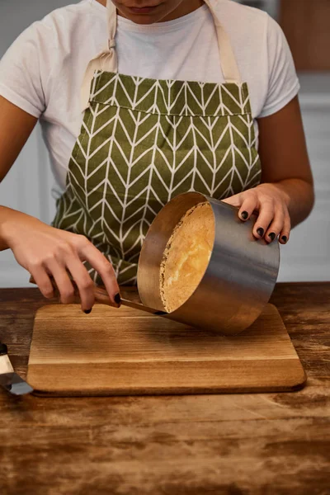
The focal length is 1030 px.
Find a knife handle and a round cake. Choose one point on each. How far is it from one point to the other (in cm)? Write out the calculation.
Knife handle: pixel (97, 292), depth ≈ 127.0 cm
Round cake: pixel (186, 256), depth ≈ 134.6 cm
Gap in the image plane ≈ 11.9 cm
Depth gap = 134.6 - 127.0 = 7.6 cm
Total distance = √(gap in the image plane² + depth gap²) = √(11.9² + 7.6²) = 14.1 cm
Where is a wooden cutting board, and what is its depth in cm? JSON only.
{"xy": [156, 354], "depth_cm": 127.1}
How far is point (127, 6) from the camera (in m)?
1.323
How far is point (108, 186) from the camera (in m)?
1.497
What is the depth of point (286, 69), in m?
1.566
